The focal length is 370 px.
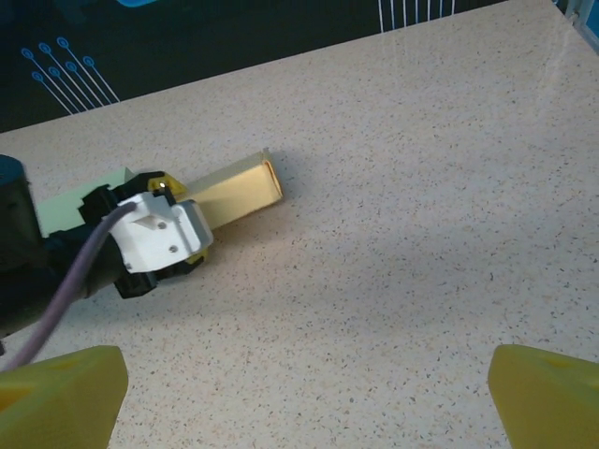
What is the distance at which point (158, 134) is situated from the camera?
0.606 meters

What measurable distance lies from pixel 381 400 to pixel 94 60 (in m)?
0.696

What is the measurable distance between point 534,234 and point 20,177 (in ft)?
1.372

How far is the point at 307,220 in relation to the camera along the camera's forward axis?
42.7 centimetres

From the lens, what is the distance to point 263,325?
1.211ft

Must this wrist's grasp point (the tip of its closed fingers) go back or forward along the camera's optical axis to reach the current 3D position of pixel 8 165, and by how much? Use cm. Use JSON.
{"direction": "forward", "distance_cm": 14.1}

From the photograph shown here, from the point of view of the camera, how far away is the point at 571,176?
36.9 cm

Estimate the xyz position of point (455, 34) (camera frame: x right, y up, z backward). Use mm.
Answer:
(232, 292, -546)

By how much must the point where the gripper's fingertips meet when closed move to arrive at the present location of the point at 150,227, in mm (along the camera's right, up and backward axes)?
(-119, 35, -192)

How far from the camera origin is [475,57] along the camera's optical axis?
506 mm

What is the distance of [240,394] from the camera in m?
0.337

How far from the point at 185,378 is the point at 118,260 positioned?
5.43 inches

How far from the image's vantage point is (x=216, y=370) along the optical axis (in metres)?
0.356

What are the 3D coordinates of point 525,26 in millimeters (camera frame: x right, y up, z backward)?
(319, 286, -514)

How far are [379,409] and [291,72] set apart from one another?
51.3 cm

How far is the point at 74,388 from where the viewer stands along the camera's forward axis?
0.245 feet

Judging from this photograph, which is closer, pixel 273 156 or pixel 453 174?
pixel 453 174

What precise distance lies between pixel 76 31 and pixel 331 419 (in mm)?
688

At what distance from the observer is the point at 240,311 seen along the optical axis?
385 mm

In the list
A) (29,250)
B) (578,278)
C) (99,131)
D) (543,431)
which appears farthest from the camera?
(99,131)

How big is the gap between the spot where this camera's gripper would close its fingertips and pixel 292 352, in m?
0.266

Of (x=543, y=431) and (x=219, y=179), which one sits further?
(x=219, y=179)

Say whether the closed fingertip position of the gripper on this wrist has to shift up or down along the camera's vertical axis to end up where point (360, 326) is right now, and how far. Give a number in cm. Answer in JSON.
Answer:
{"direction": "down", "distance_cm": 5.8}

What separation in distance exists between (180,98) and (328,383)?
54.8 cm

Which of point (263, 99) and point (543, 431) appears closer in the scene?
point (543, 431)

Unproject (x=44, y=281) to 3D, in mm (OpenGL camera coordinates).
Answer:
(-186, -38, -263)

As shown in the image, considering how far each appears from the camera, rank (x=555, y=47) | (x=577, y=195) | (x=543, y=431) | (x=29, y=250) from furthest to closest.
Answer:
1. (x=555, y=47)
2. (x=577, y=195)
3. (x=29, y=250)
4. (x=543, y=431)
